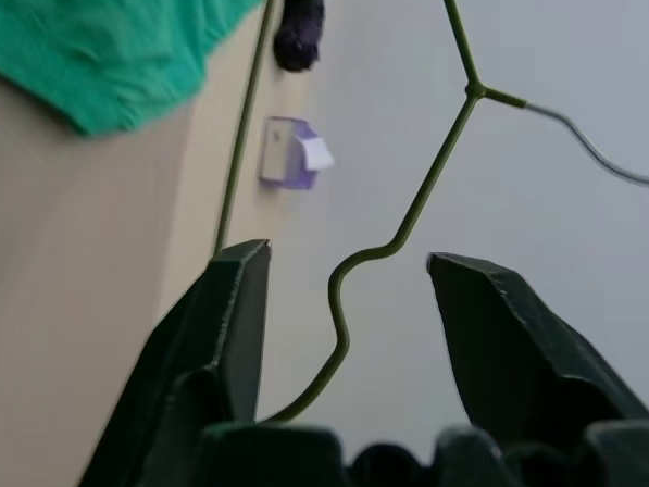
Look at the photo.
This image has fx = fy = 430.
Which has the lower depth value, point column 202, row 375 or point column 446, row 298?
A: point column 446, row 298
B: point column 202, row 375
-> B
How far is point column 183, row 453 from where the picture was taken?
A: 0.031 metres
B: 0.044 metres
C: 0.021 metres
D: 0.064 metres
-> D
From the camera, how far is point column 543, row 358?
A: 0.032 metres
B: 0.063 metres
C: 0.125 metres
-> B
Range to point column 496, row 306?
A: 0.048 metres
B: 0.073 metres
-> B
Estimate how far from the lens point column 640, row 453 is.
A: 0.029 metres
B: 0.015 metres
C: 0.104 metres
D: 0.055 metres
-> D
